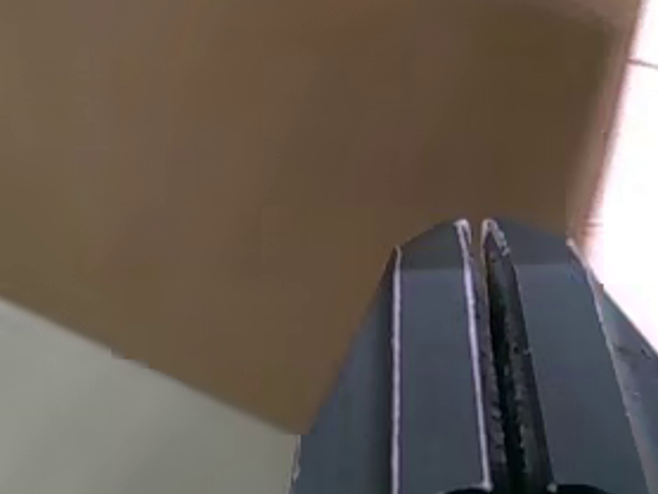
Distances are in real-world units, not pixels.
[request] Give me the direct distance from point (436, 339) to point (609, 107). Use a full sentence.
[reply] The real-world distance between point (436, 339) and point (609, 107) is approximately 100mm.
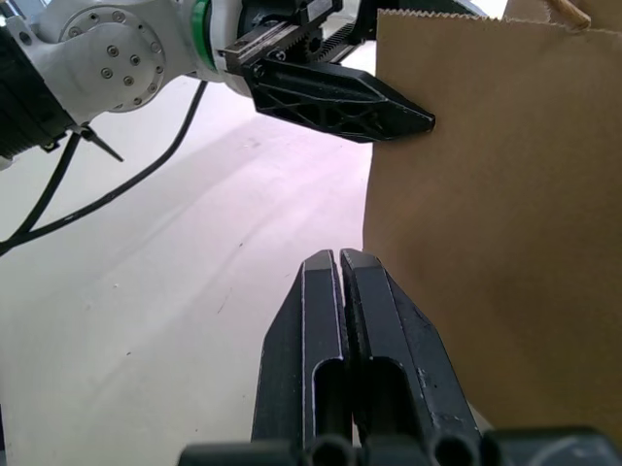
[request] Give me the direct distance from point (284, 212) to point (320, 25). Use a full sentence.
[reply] The real-world distance between point (284, 212) and point (320, 25) is approximately 150mm.
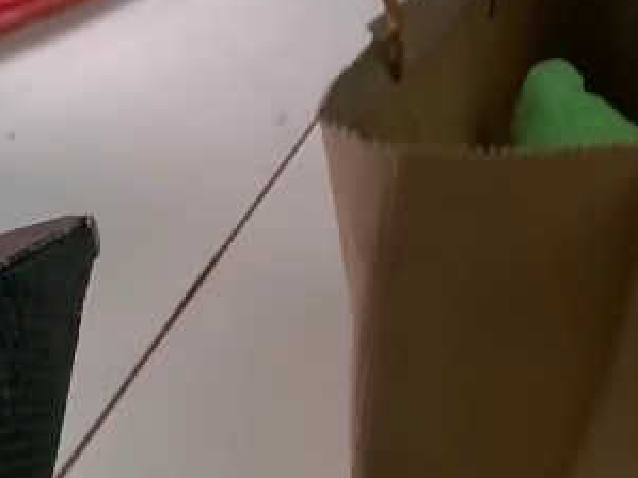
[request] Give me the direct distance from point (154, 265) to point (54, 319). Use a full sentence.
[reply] The real-world distance between point (154, 265) and point (54, 319) is approximately 252mm.
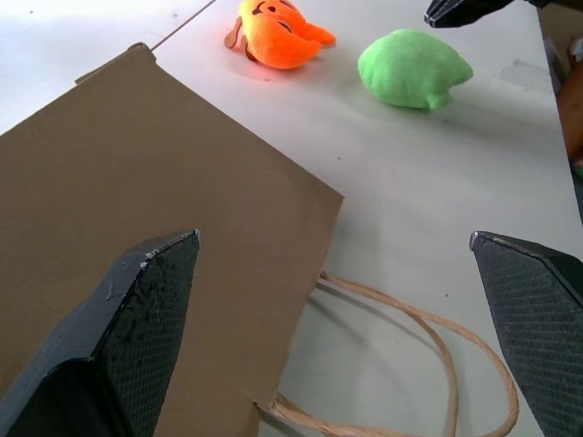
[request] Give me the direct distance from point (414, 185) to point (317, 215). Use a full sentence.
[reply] The real-world distance between point (414, 185) and point (317, 215) is approximately 100mm.
